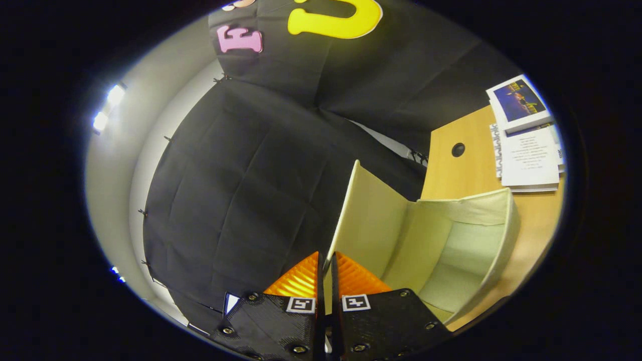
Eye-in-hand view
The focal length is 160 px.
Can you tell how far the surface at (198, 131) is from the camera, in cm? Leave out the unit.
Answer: 76.1
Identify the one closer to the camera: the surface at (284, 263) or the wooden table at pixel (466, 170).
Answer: wooden table at pixel (466, 170)
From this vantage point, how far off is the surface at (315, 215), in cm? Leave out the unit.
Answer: 81.0
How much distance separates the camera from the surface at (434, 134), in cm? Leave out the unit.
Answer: 56.0
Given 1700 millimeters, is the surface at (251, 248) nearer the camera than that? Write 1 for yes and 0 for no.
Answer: 1
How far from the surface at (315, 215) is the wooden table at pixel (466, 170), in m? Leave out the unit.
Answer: 0.690
